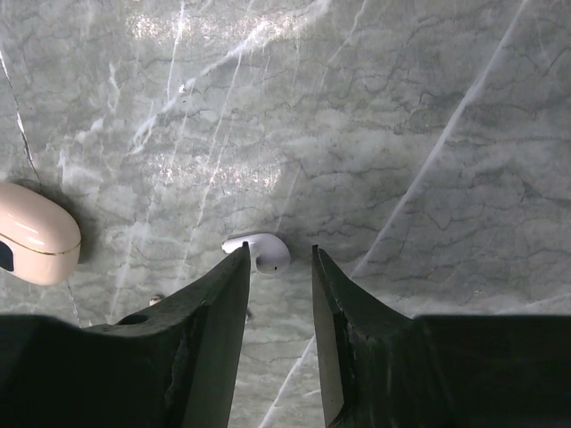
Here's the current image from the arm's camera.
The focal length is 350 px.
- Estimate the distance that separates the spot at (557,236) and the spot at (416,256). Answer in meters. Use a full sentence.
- The spot at (557,236) and the spot at (416,256) sit about 0.052 m from each other.
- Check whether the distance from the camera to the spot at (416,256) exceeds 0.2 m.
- No.
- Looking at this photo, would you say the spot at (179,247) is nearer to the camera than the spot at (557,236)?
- No.
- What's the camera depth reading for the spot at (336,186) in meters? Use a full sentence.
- Along the camera's viewing axis, the spot at (336,186) is 0.142 m out.
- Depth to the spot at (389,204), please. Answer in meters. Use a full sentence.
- The photo places the spot at (389,204) at a depth of 0.140 m.
